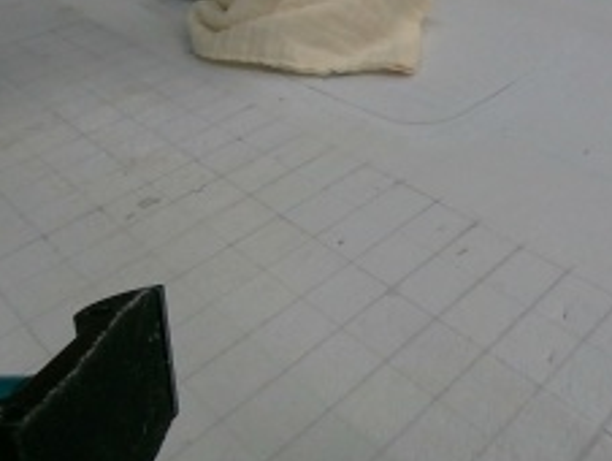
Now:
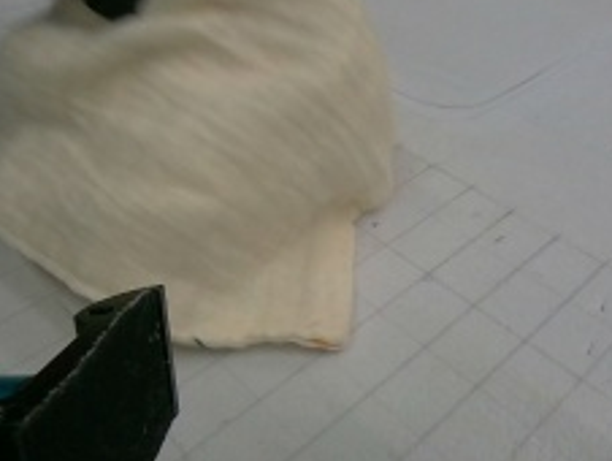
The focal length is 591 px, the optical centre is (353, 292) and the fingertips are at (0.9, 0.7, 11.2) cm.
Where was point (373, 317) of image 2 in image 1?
[336, 333]
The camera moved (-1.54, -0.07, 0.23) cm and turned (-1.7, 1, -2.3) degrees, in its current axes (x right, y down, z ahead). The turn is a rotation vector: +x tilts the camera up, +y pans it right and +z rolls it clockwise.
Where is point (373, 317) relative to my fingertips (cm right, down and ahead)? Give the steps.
Same point in image 1: (336, 333)
Lens distortion: small
Corrected for the turn = (336, 333) rotated by (1.7, -1, 2.3) degrees = (324, 315)
Parallax in x = 324 − 373 = -49 px
Pixels from centre = 324 − 353 = -29 px
Depth = (focal length × move right − pixels from centre × move ahead) / parallax = (591 × (-1.54) − (-29) × 0.23) / (-49) = (-910.14 − (-6.67)) / (-49) = -903.47 / (-49) = 18.4 cm
Right of the camera = (x − centre x) × depth / focal length = (373 − 353) × 18.4 / 591 = 0.6 cm
Down from the camera = (y − centre y) × depth / focal length = (317 − 292) × 18.4 / 591 = 0.8 cm
From the fingertips = (right, down, depth) − fingertips = (0.6, 0.8, 18.4) − (0.9, 0.7, 11.2) = (-0.3, 0.1, 7.2) cm
Would closing now pinch that exact spot? no
